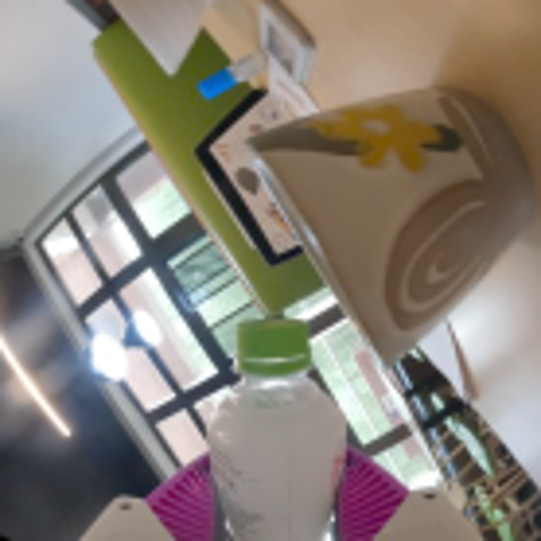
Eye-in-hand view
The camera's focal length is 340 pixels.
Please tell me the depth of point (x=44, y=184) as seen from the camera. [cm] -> 234.2 centimeters
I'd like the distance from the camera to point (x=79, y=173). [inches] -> 107.4 inches
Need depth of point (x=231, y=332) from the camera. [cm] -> 313.7 centimeters
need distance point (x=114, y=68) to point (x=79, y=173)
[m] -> 2.136 meters
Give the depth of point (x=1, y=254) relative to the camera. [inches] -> 99.2 inches
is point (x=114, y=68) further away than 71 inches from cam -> no
